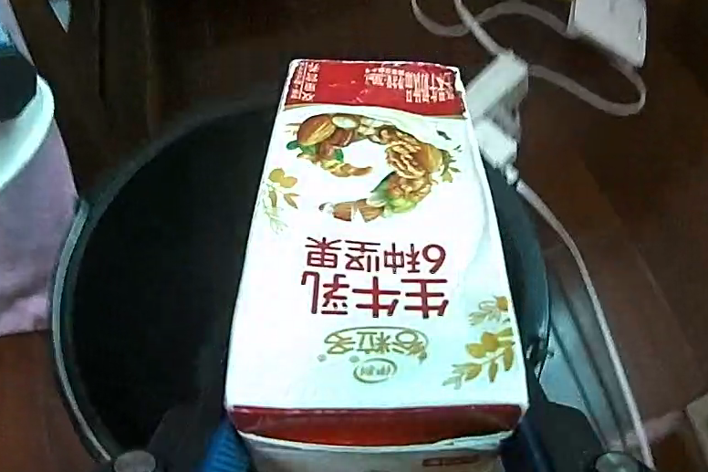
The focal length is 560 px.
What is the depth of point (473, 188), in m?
0.121
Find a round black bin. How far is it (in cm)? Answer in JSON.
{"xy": [110, 313], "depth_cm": 28.5}
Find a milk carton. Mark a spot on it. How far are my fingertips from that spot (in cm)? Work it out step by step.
Where the fingertips would meet: at (376, 368), depth ≈ 12.9 cm
Milk carton: at (380, 258), depth ≈ 10.6 cm
Ahead = object depth − fingertip depth = 10.6 − 12.9 = -2.3 cm
Right of the fingertips ≈ 0.1 cm
Down from the fingertips ≈ -2.8 cm
Straight-line distance = √(ahead² + right² + down²) = √((-2.3)² + 0.1² + (-2.8)²) = 3.6 cm
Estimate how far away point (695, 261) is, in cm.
53.0
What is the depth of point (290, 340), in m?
0.091
